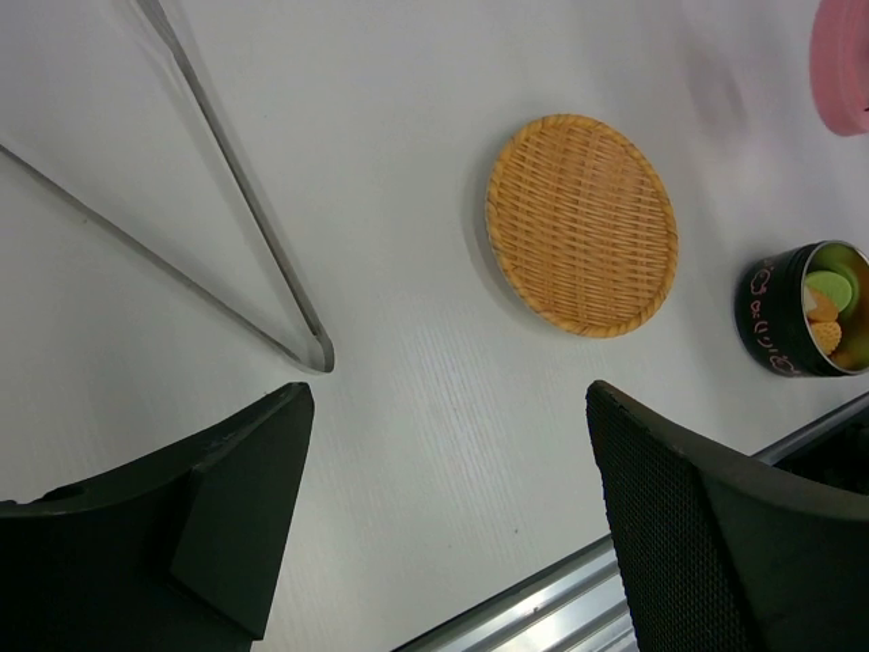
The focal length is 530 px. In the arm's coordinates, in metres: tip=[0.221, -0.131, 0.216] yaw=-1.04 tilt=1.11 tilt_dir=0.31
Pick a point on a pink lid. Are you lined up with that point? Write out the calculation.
Pink lid: at (839, 33)
Going straight down, the gripper lands at: (324, 415)
Error right in the image ≈ 0.337 m
Error up in the image ≈ 0.272 m
Image right, in the arm's axes = (cos(yaw), sin(yaw)) = (cos(-1.04), sin(-1.04)) = (0.506, -0.862)
Image up, in the arm's axes = (-sin(yaw), cos(yaw)) = (0.862, 0.506)
Move = error right * image right + error up * image up = 0.337 * (0.506, -0.862) + 0.272 * (0.862, 0.506) = (0.405, -0.153) m
Goal = tip + move = (0.221, -0.131) + (0.405, -0.153) = (0.626, -0.284) m
Distance to move = sqrt(0.405^2 + (-0.153)^2) = 0.433 m
Lined up (within 0.02 m)? 0.433 >= 0.02, so no
